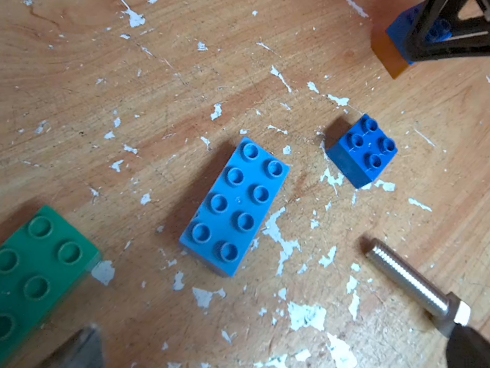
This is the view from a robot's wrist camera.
Query: If I want to set a napkin beside the small dark blue brick at (362,150) on the side facing the light blue brick at (233,206), which side of the small dark blue brick at (362,150) is that in the image, left or right?
Result: Left.
Query: If I'm facing the camera, should I look to my left or right of the light blue brick at (233,206) to find the green brick at (0,303)?
Result: Right.
Query: If the image centre were the origin and the x-axis pointed left, would the grey metal bolt at (412,284)'s x value be negative or positive?
Result: Negative.
Query: Were the wrist camera rolled upside down about its lens axis, would the small dark blue brick at (362,150) show up to the right or left of the green brick at (0,303)?
Result: Left.
